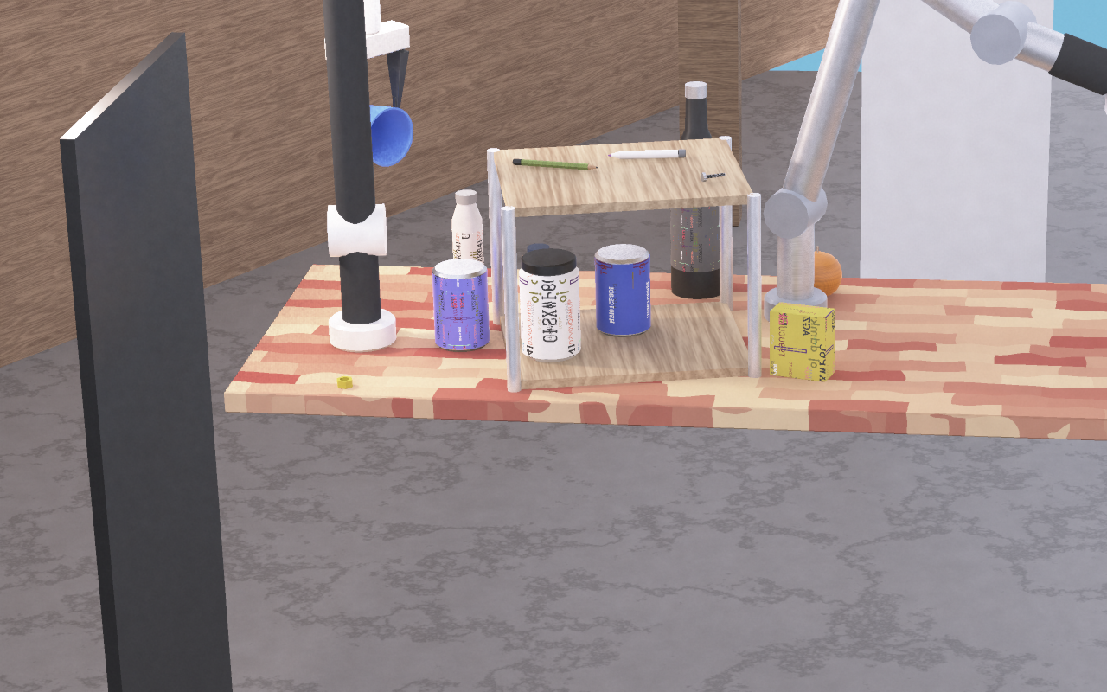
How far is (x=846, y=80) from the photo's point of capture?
4.001 metres

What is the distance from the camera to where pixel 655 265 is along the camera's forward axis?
23.246ft

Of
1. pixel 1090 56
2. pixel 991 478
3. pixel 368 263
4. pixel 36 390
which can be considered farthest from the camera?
pixel 36 390

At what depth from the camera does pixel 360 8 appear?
3.918 meters

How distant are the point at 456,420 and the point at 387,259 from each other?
3.456 ft

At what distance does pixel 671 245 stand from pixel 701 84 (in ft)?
0.770

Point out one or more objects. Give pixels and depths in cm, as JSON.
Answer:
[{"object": "can", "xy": [461, 305], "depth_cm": 405.5}, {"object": "bottle", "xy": [467, 227], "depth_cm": 430.5}]

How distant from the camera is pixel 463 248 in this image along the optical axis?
14.160ft

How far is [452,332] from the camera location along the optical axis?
4070mm

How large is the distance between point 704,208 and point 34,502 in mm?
2122

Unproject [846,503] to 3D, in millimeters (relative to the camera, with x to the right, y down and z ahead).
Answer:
(556, 300, 5765)

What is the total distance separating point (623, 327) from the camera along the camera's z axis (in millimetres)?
4075

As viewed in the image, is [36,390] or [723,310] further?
[36,390]

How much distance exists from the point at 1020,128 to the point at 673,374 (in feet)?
7.546

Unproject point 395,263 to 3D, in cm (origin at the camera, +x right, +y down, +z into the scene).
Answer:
(-37.2, -19.5, 715.4)

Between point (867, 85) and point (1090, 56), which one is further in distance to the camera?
point (867, 85)

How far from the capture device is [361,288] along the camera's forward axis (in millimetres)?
4077

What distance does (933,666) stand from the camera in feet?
16.791
